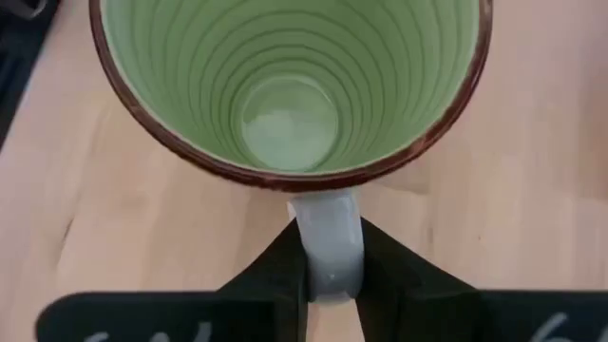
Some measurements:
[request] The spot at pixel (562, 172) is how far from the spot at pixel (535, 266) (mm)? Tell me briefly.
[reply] Roughly 50 mm in a straight line.
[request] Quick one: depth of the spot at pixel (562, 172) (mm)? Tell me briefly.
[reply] Depth: 156 mm.
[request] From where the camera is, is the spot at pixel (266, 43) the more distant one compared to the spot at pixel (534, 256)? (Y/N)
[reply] N
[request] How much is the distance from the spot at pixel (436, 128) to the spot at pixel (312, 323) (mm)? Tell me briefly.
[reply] About 118 mm apart.
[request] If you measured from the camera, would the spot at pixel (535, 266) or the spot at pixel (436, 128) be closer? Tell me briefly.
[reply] That's the spot at pixel (436, 128).
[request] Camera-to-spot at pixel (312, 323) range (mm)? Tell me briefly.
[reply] Around 147 mm.
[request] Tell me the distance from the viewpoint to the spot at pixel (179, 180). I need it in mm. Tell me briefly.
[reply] The depth is 161 mm.
